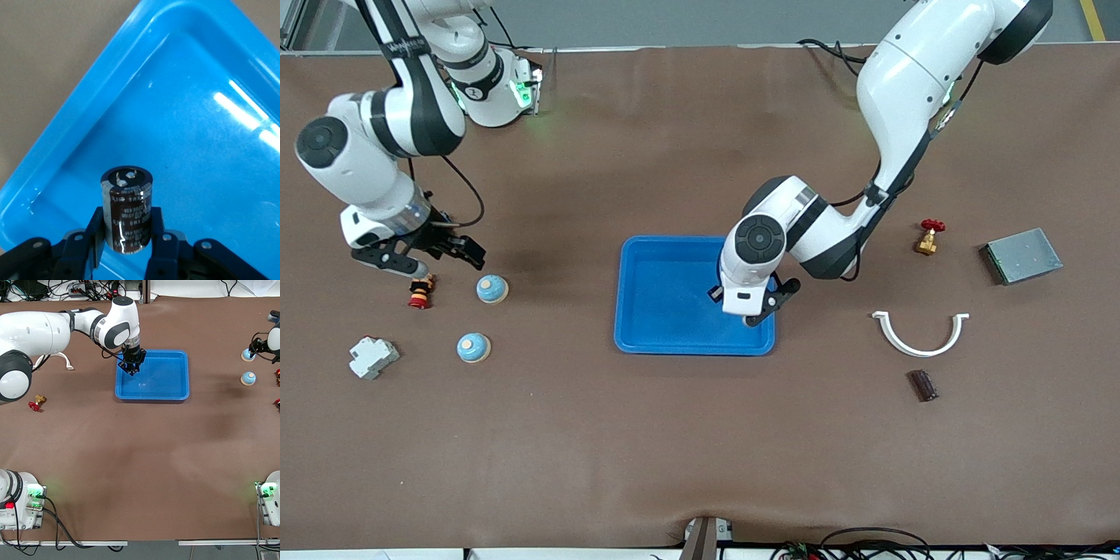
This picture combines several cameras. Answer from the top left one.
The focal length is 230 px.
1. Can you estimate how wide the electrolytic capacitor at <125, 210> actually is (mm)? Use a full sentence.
A grasp on the electrolytic capacitor at <125, 210> requires a jaw opening of about 28 millimetres.
